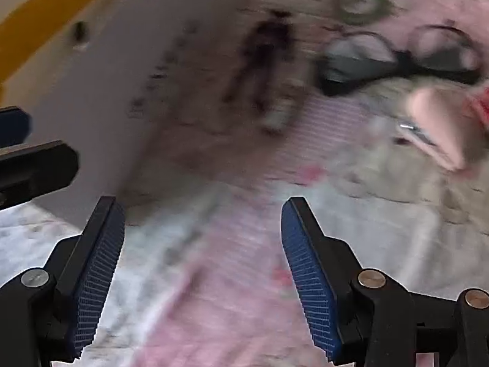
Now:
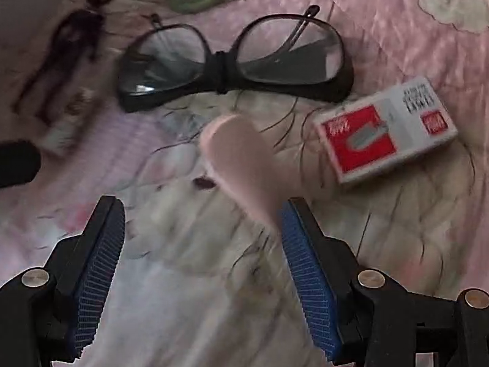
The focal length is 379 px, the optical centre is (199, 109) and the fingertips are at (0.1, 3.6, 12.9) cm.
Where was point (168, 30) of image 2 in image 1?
[353, 36]
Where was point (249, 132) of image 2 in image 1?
[444, 95]
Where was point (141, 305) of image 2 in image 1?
[369, 230]
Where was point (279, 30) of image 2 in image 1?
[432, 36]
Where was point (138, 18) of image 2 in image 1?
[317, 28]
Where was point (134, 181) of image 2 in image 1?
[349, 144]
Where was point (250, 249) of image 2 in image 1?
[440, 182]
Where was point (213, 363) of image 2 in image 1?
[427, 264]
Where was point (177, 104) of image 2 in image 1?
[367, 89]
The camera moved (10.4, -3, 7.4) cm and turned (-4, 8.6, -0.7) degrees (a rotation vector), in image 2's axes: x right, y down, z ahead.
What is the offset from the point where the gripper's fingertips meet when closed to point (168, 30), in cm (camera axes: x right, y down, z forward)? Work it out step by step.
Same point in image 1: (353, 36)
Lens distortion: too large to triangulate
Depth by eye ~ 25.0 cm
Right of the camera = (x - centre x) * depth / focal length = (168 - 199) * 25.0 / 379 = -2.0 cm
Down from the camera = (y - centre y) * depth / focal length = (30 - 109) * 25.0 / 379 = -5.2 cm
From the fingertips = (right, down, depth) - fingertips = (-2.0, -5.2, 25.0) - (0.1, 3.6, 12.9) = (-2.1, -8.8, 12.1) cm
Would the fingertips close on that exact spot? no
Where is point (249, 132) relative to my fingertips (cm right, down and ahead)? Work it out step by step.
Same point in image 1: (444, 95)
Lens distortion: too large to triangulate
Depth by eye ~ 15.3 cm
Right of the camera = (x - centre x) * depth / focal length = (249 - 199) * 15.3 / 379 = 2.0 cm
Down from the camera = (y - centre y) * depth / focal length = (132 - 109) * 15.3 / 379 = 0.9 cm
From the fingertips = (right, down, depth) - fingertips = (2.0, 0.9, 15.3) - (0.1, 3.6, 12.9) = (1.9, -2.7, 2.4) cm
Would the fingertips close on that exact spot? no
